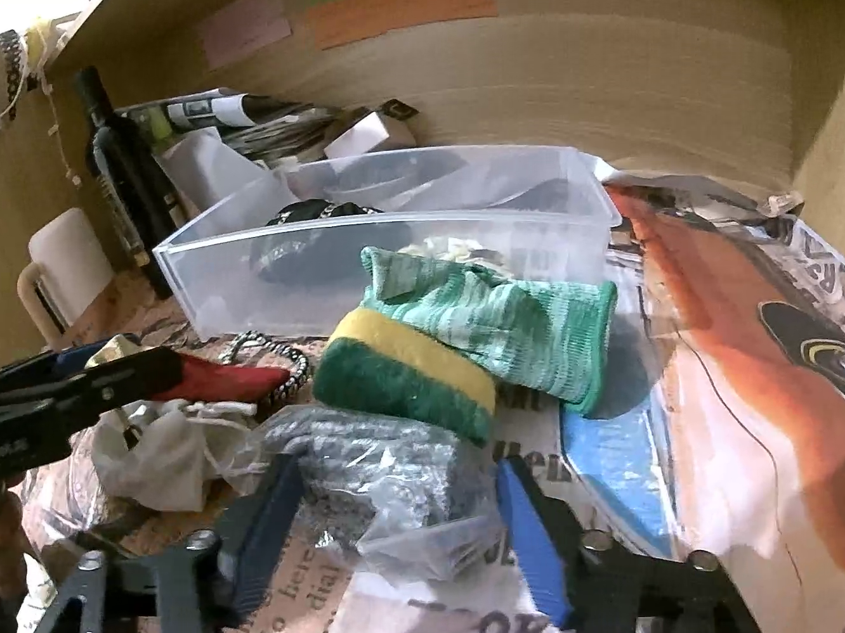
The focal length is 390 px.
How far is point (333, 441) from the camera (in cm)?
11.6
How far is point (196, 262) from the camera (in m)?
0.205
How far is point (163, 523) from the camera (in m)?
0.145
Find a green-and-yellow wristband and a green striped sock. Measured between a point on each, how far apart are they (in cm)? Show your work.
Green-and-yellow wristband: at (407, 373), depth ≈ 12.1 cm
Green striped sock: at (509, 329), depth ≈ 13.7 cm
Gap in the image plane ≈ 4.0 cm
Depth gap = 13.7 - 12.1 = 1.6 cm
Total distance = √(gap in the image plane² + depth gap²) = √(4.0² + 1.6²) = 4.3 cm
